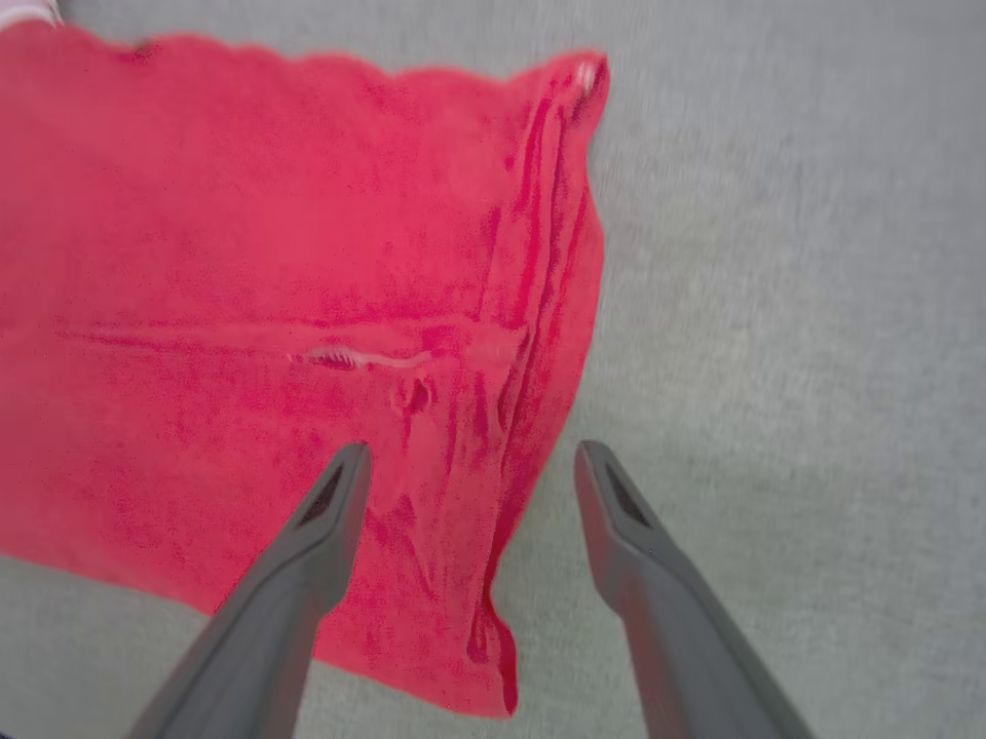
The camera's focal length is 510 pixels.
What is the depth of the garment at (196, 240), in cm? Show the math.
Real size ≈ 22.7 cm
Endpoints: (163, 595), (215, 42)
Apparent size = √((215 - 163)² + (595 - 42)²) = 555 px
Distance = focal length · real size / apparent size = 510 · 22.7 / 555 = 20.9 cm
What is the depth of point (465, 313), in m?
0.179
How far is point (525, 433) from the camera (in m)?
0.167
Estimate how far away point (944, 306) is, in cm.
16.5
